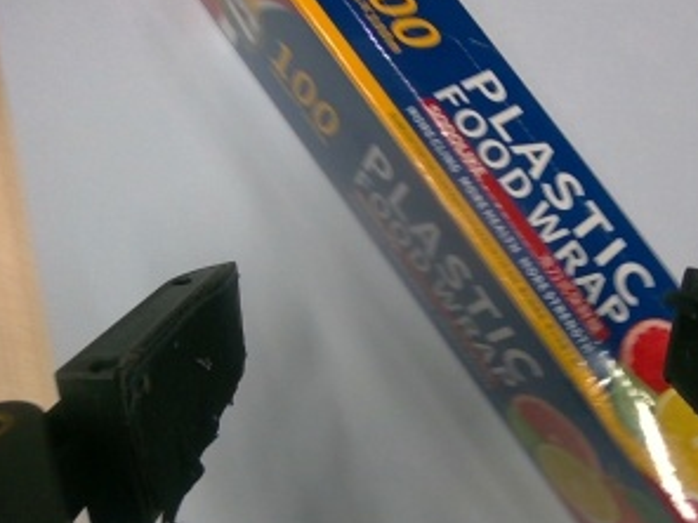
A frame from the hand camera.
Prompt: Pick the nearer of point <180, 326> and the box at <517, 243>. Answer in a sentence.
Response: Of point <180, 326> and the box at <517, 243>, nearest the camera position is point <180, 326>.

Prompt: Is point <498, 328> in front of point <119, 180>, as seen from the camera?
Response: yes

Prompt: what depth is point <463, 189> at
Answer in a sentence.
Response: The depth at point <463, 189> is 5.6 in.

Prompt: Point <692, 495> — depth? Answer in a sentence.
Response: The depth at point <692, 495> is 5.0 in.

